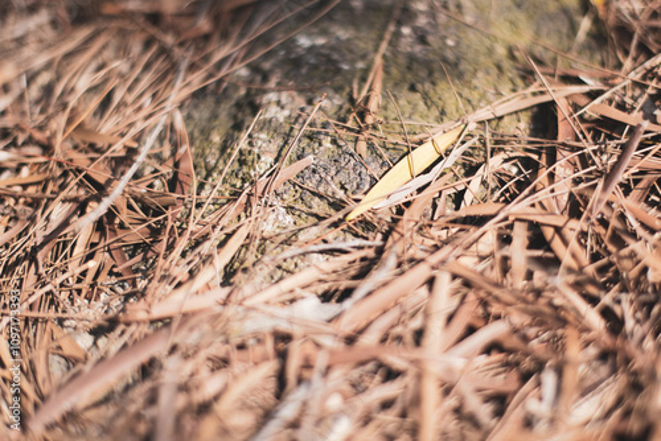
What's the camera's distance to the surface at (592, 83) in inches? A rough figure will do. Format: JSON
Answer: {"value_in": 11}
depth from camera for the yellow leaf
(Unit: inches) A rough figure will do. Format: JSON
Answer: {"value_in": 9}
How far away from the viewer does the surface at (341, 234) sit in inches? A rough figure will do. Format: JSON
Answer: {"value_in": 9}
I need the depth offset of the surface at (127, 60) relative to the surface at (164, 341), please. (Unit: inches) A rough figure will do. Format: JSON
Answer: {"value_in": 5}
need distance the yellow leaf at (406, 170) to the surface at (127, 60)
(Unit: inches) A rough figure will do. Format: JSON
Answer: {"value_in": 8}
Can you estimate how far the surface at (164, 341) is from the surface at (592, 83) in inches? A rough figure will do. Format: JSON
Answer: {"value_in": 10}
